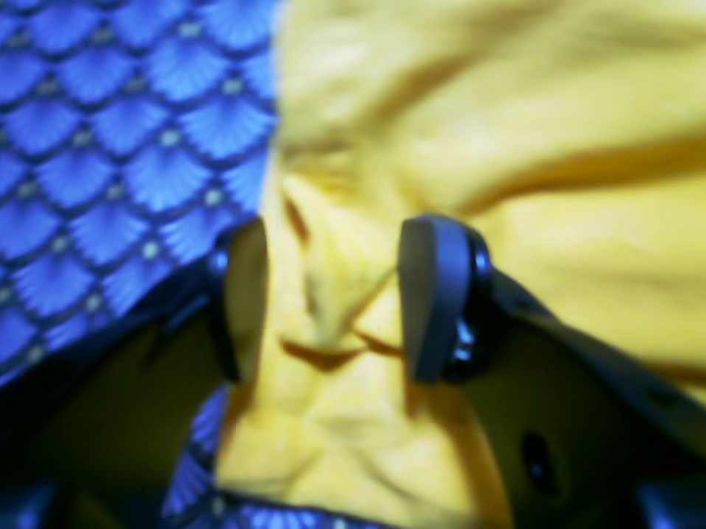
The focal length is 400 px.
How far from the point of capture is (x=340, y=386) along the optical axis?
4.70 inches

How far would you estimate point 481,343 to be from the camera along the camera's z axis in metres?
0.09

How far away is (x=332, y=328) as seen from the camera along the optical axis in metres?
0.12

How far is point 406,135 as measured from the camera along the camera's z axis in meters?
0.12

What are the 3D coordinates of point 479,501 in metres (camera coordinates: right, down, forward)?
(0.034, 0.064, 0.108)

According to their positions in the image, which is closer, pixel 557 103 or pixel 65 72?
pixel 557 103

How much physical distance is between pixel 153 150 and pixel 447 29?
0.11 m

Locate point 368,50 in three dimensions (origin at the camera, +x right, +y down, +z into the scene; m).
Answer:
(0.005, -0.069, 0.129)

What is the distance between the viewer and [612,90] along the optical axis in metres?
0.11

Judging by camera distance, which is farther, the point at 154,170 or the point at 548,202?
the point at 154,170

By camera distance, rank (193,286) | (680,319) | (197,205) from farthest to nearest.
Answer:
1. (197,205)
2. (680,319)
3. (193,286)

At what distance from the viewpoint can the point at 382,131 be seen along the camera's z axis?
0.397 ft

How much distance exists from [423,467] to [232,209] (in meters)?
0.10

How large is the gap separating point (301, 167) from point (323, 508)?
103 millimetres

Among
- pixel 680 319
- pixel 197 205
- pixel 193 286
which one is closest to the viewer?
pixel 193 286

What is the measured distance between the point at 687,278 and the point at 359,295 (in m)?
0.09

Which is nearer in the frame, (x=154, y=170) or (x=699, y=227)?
(x=699, y=227)

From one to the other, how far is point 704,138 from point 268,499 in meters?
0.16

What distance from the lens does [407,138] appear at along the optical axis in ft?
0.39

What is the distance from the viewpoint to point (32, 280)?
14.1cm

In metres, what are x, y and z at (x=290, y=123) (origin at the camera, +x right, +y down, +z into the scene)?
(-0.020, -0.045, 0.126)

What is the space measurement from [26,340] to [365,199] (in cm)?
13.2

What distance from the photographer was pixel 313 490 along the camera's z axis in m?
0.12
